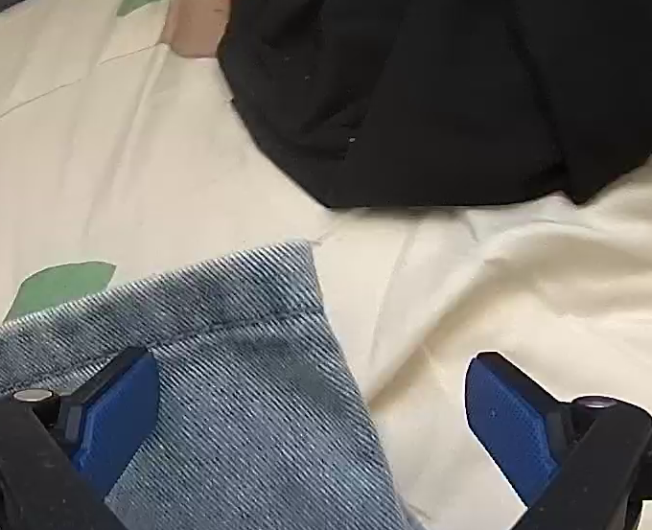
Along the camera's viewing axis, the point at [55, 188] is 11.8in out.
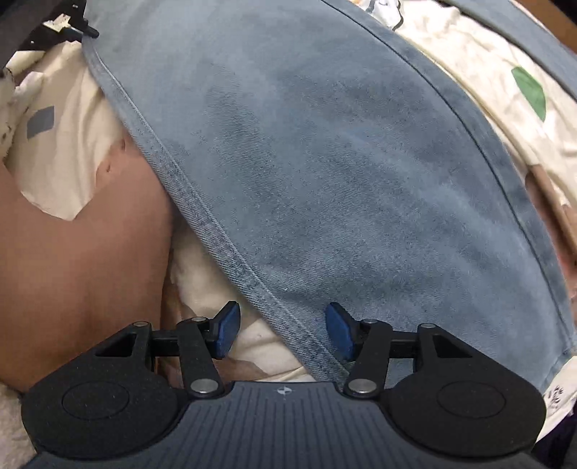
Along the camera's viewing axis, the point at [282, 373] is 6.2in out.
